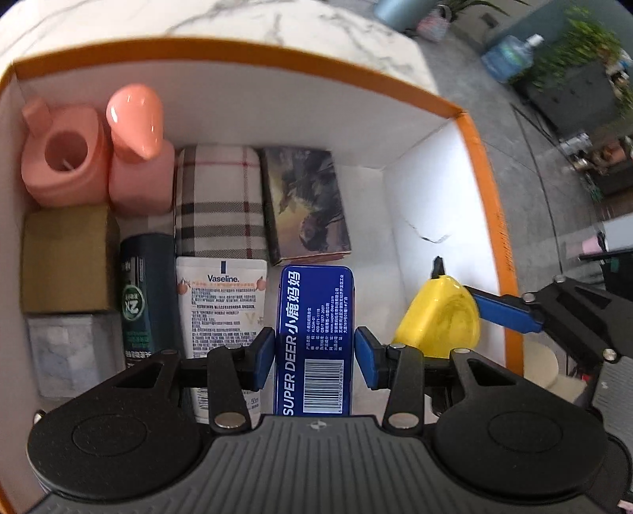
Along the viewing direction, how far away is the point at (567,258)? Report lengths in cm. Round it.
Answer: About 157 centimetres
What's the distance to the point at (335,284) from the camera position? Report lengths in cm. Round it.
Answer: About 15 centimetres
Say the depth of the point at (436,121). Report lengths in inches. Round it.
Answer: About 7 inches
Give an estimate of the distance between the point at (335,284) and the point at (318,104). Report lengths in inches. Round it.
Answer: About 4 inches
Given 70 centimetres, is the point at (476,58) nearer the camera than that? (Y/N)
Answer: N
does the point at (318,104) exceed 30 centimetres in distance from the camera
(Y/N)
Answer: N
